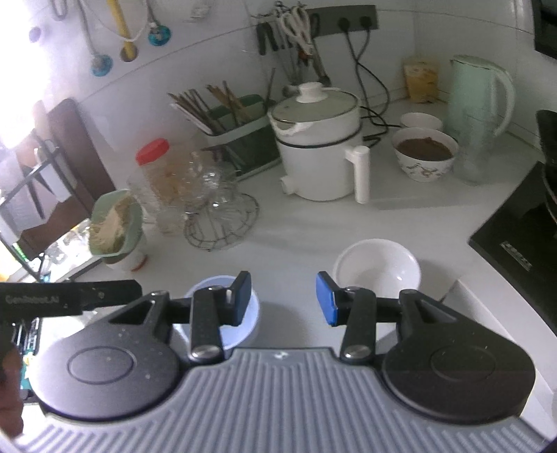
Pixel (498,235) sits 33.9 centimeters from the camera.
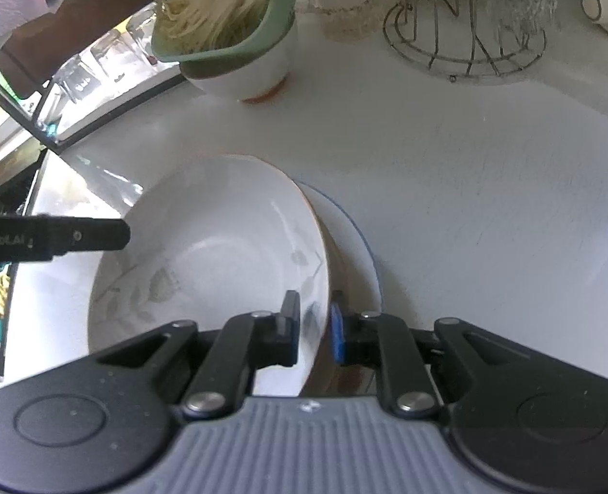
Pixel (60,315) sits 31.0 centimeters from the camera.
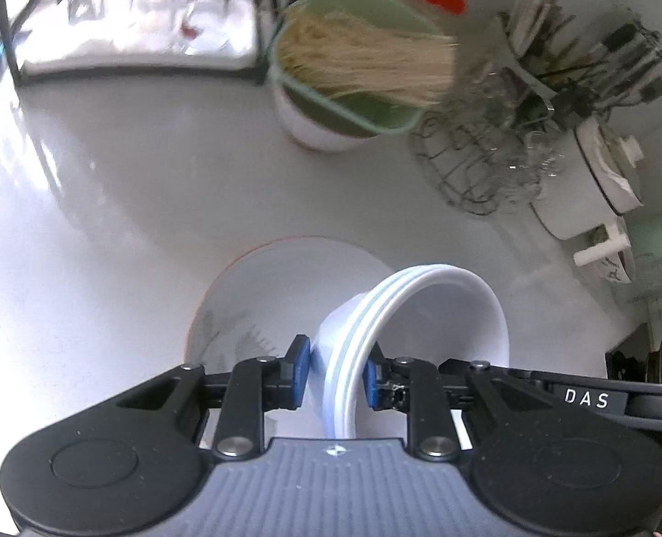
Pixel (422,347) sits 19.7 centimeters from the camera.
